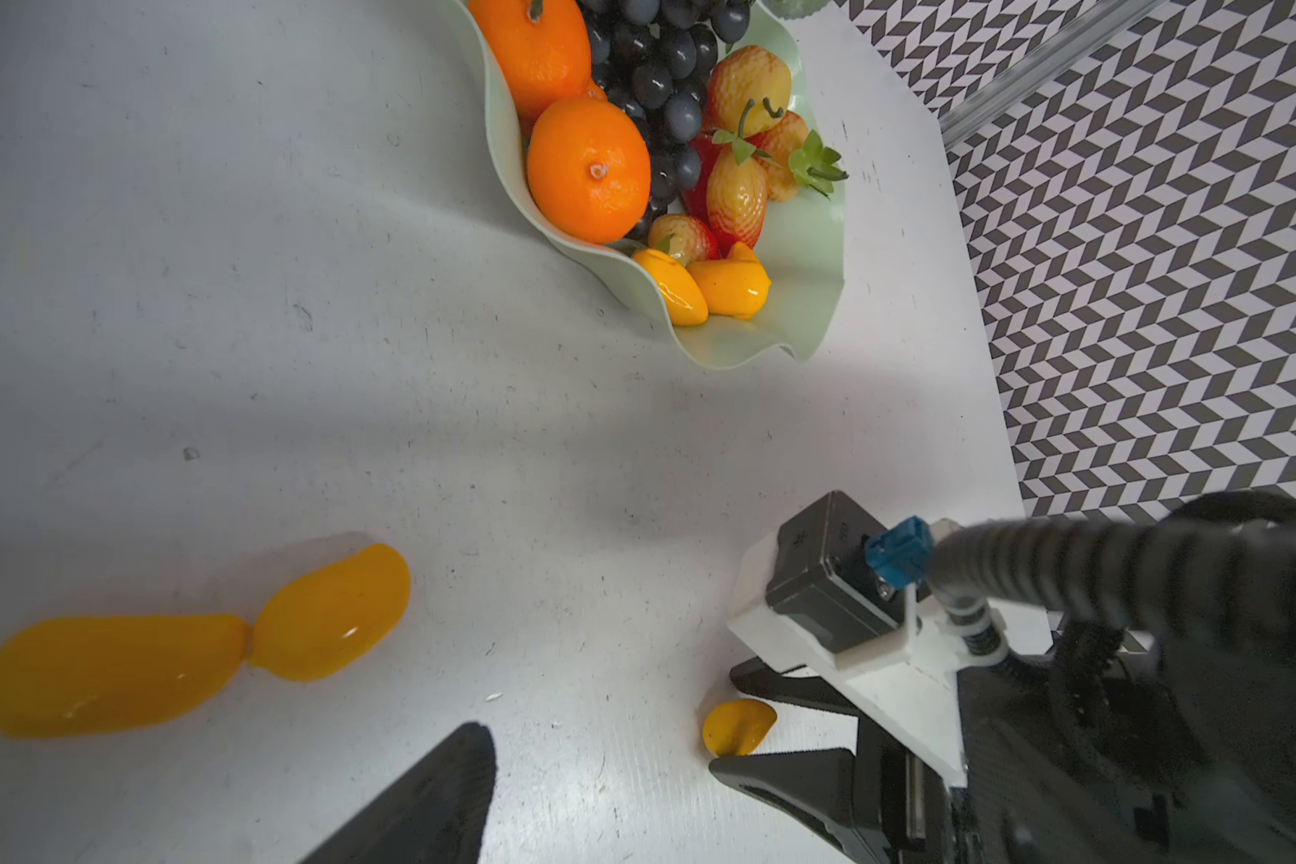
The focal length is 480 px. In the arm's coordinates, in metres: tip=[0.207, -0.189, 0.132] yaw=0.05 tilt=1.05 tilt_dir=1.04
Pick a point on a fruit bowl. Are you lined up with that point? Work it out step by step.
Fruit bowl: pixel (800, 243)
Where the gripper would land if it went straight down: (486, 692)
Gap right in the picture ≈ 0.127 m
Gap up in the picture ≈ 0.223 m
Picture right, in the arm's axes = (cos(yaw), sin(yaw)) = (cos(0.05), sin(0.05)) = (0.999, 0.050)
Picture up, in the arm's axes = (-sin(yaw), cos(yaw)) = (-0.050, 0.999)
Move = gap right × picture right + gap up × picture up = 0.127 × (0.999, 0.050) + 0.223 × (-0.050, 0.999) = (0.116, 0.229) m
Goal = tip + move = (0.207, -0.189) + (0.116, 0.229) = (0.323, 0.040) m
Length of the move = √(0.116² + 0.229²) = 0.257 m
Lined up (within 0.02 m)? 0.257 ≥ 0.02, so no
